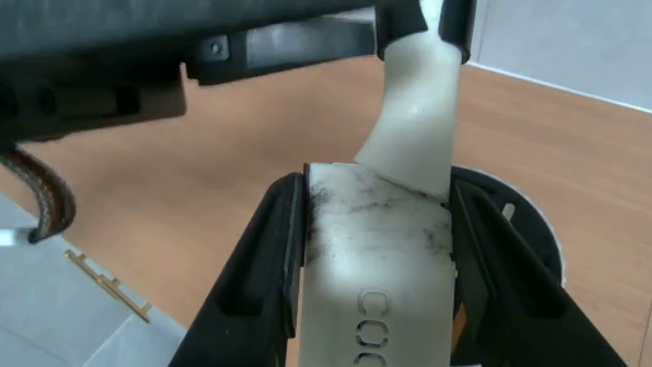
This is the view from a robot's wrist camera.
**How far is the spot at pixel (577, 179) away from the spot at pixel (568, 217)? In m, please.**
0.070 m

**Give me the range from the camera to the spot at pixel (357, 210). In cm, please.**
12.6 cm

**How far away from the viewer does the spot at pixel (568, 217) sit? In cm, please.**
47.9 cm

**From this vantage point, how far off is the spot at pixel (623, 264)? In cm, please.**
42.8 cm

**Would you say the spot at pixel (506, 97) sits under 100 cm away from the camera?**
yes

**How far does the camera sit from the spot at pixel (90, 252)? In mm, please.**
548 mm

